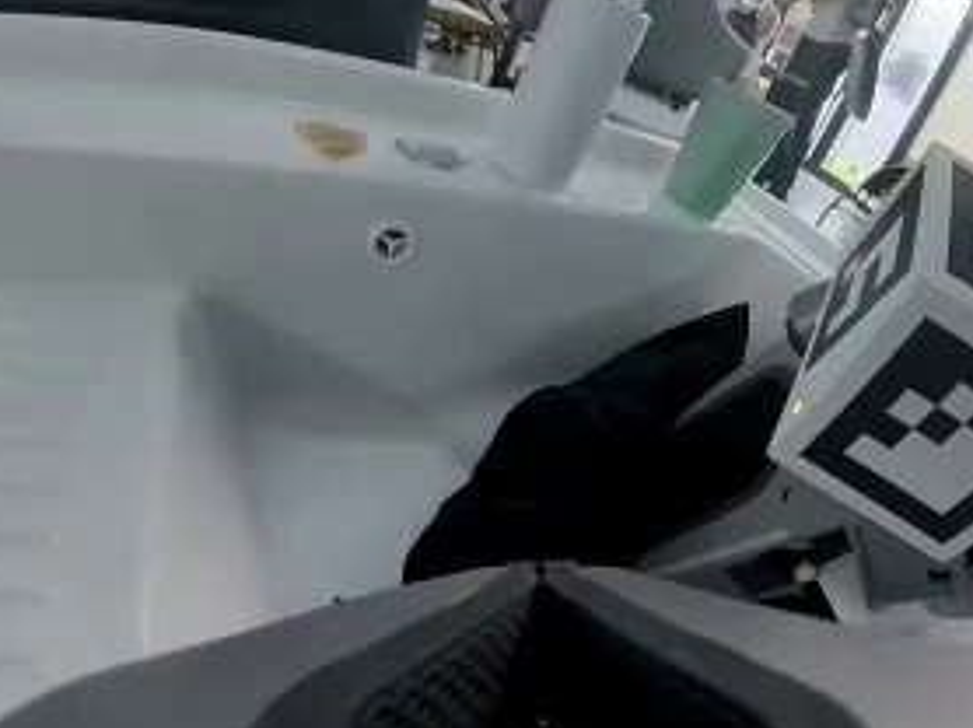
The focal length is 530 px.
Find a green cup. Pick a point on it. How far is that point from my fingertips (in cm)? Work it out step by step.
Where the fingertips would meet: at (567, 549), depth ≈ 11.0 cm
Green cup: at (733, 134), depth ≈ 35.2 cm
Forward = object depth - fingertip depth = 35.2 - 11.0 = 24.2 cm
Right of the fingertips ≈ 13.6 cm
Down from the fingertips ≈ -17.6 cm
Total distance = sqrt(forward^2 + right^2 + down^2) = sqrt(24.2^2 + 13.6^2 + (-17.6)^2) = 32.9 cm
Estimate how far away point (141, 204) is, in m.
0.20
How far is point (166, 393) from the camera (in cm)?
16.4
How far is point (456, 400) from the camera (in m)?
0.34
